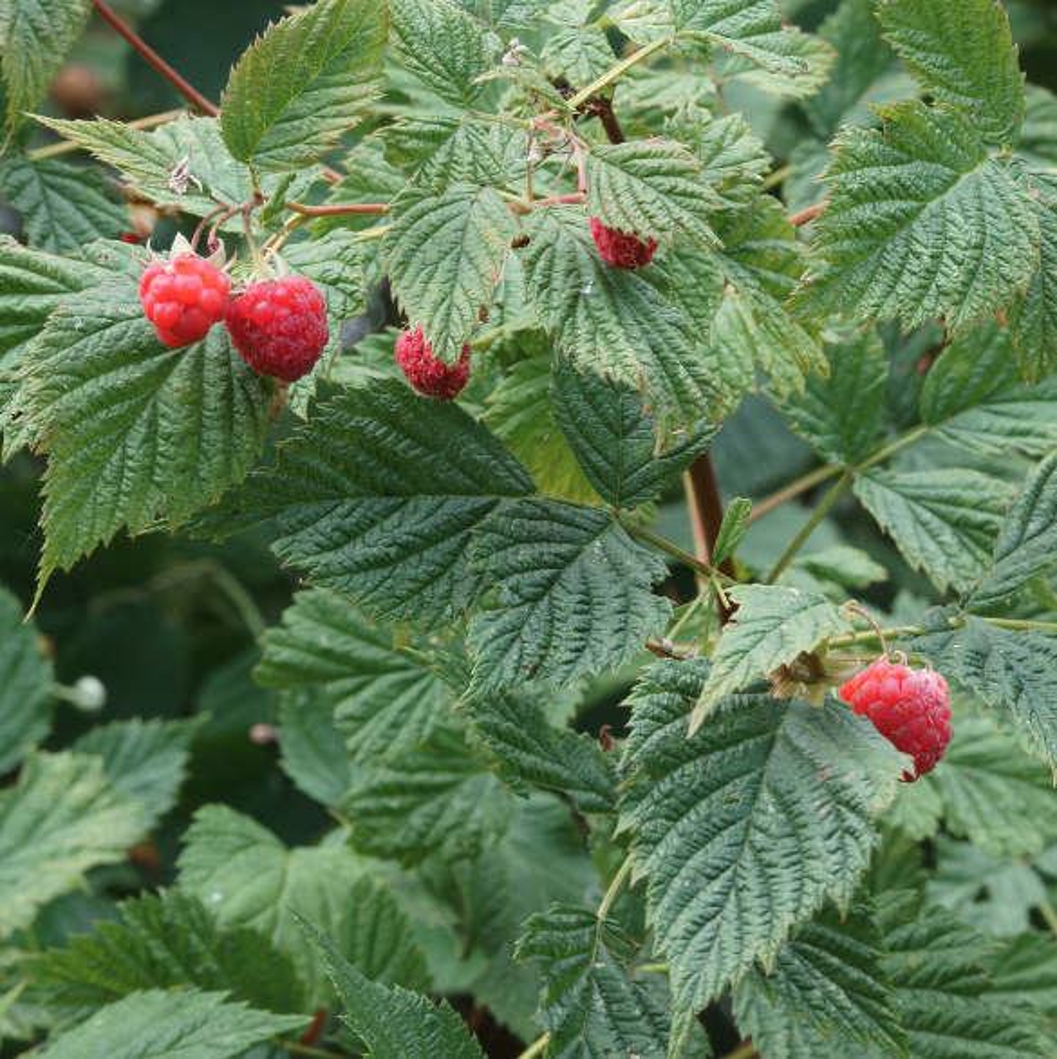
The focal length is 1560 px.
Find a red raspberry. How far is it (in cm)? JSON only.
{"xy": [904, 711], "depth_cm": 24.6}
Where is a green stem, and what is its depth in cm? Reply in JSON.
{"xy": [810, 524], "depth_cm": 32.3}
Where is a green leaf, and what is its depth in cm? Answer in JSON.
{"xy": [743, 823], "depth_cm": 24.4}
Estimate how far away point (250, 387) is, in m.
0.250
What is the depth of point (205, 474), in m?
0.244
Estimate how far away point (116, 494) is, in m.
0.244
